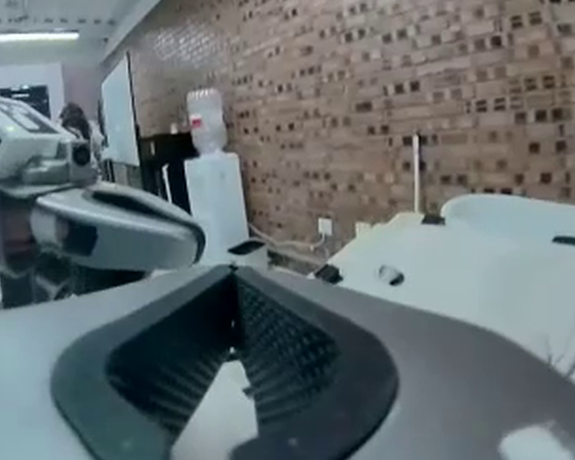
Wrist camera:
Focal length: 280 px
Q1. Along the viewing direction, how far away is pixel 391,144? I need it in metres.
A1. Pixel 391,144 sits about 1.34 m away.

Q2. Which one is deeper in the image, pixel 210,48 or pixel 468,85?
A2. I think pixel 210,48.

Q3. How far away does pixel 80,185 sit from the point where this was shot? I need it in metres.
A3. Somewhere near 0.18 m.

